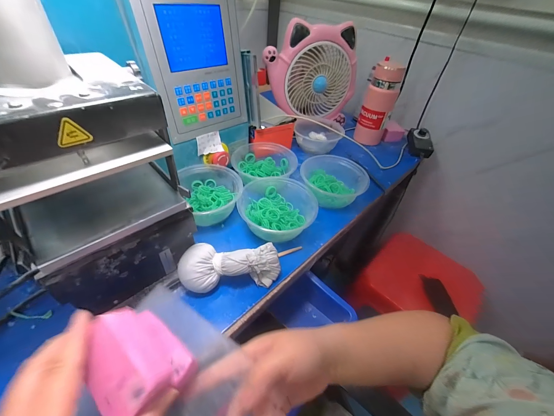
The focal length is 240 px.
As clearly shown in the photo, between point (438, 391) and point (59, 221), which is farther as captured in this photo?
point (438, 391)

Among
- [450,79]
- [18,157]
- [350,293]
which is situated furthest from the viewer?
[350,293]

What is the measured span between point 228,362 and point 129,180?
236 mm

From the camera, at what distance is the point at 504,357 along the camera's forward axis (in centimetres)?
25.9

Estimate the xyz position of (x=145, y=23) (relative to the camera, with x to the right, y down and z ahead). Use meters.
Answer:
(-0.178, -0.249, 0.330)

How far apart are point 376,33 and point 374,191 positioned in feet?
1.627

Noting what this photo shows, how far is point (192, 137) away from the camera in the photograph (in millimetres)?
439

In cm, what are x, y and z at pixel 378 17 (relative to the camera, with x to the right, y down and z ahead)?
(28.1, -52.8, 67.6)

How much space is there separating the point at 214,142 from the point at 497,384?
19.96 inches

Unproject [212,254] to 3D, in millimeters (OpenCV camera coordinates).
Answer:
(-91, 67, 347)

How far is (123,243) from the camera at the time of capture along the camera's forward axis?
0.269 metres

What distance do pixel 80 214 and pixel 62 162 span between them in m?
0.079

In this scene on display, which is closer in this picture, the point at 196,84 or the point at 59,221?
the point at 59,221

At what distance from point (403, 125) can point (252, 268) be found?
69.6 cm

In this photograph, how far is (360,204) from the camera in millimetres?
515

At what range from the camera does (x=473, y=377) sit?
248 mm

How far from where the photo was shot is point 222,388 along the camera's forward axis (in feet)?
0.717

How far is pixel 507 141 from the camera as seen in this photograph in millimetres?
433

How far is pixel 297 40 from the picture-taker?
0.572 meters

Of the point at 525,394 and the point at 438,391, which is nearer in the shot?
the point at 525,394

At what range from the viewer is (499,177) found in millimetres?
541

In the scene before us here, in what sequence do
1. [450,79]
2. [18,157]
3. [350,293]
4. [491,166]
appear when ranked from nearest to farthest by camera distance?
[18,157]
[491,166]
[450,79]
[350,293]

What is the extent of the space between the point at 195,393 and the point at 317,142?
567 millimetres
